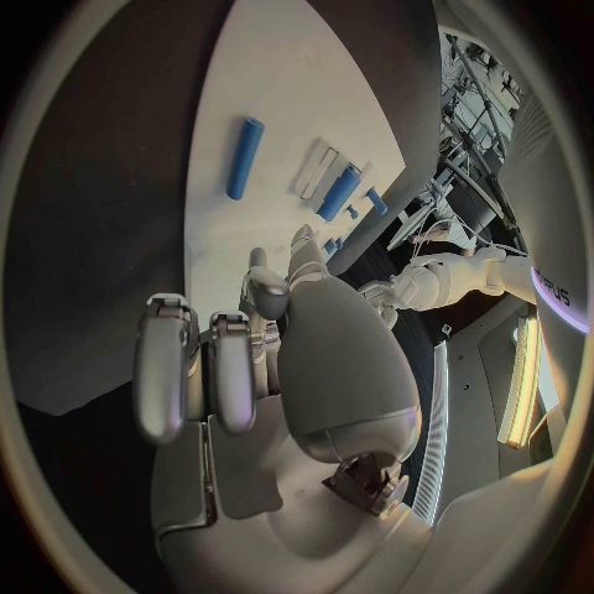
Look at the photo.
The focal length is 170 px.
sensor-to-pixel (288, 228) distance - 219 mm
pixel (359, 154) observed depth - 174 mm
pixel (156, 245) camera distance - 112 mm
